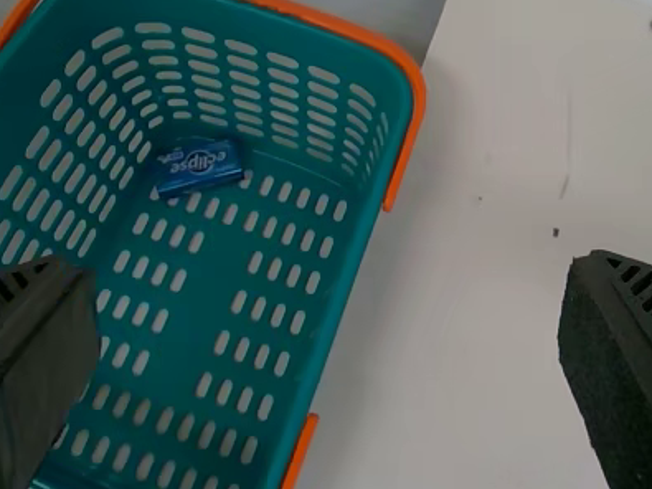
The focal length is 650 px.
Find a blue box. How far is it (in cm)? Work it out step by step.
Location: (198, 167)
Endpoints: (159, 174), (240, 154)
Size in the image = √((240 − 159)² + (174 − 154)²) = 83 px
Actual size ≈ 7.5 cm
Depth = focal length × actual size ÷ size in the image = 650 × 7.5 ÷ 83 = 58.7 cm
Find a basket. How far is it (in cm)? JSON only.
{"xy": [398, 132], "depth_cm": 40.0}
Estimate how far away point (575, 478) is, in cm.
39.2
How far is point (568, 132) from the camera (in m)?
0.482
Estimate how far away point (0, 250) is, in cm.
44.3
